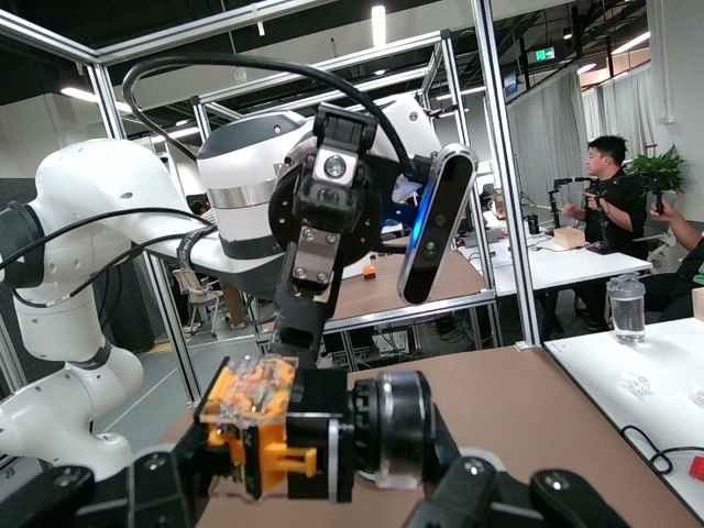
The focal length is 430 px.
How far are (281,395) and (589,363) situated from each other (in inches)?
50.25

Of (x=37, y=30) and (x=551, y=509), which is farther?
(x=37, y=30)

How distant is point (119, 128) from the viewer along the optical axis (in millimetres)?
1312

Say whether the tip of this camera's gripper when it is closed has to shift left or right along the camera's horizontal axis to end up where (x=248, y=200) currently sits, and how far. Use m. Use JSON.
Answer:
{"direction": "left", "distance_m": 0.072}

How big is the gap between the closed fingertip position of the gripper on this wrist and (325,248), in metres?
0.125

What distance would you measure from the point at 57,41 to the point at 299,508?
1292 millimetres

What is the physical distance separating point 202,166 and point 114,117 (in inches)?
47.63

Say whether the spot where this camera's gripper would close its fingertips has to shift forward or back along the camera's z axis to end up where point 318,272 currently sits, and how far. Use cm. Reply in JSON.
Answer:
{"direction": "forward", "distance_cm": 11.0}

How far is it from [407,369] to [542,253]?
160.5 cm

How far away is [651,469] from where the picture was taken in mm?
772

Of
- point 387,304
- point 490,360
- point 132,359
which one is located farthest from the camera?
point 387,304

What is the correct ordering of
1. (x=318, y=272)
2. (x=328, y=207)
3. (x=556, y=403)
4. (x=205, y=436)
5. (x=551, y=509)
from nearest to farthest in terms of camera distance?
(x=551, y=509) < (x=205, y=436) < (x=328, y=207) < (x=318, y=272) < (x=556, y=403)

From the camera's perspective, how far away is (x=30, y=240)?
0.467m

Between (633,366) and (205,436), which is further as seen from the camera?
(633,366)

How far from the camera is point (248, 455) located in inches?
4.53

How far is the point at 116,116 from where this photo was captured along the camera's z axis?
1302 millimetres

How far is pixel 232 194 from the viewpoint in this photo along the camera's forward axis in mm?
331

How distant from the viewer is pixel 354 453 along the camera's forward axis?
0.388 ft

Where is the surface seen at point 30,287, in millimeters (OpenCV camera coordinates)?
(-397, 27, 516)

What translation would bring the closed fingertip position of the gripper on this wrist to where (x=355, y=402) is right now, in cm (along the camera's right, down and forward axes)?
(1.1, -2.0, -3.8)

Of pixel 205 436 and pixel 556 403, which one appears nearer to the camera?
pixel 205 436

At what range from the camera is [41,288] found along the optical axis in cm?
53.3

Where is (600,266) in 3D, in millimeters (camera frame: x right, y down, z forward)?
(1227, 5, 2116)

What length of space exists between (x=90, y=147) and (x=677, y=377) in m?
1.281

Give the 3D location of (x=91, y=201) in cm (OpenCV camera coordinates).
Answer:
(-28.4, -6.9, 45.7)

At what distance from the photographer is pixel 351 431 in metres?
0.116
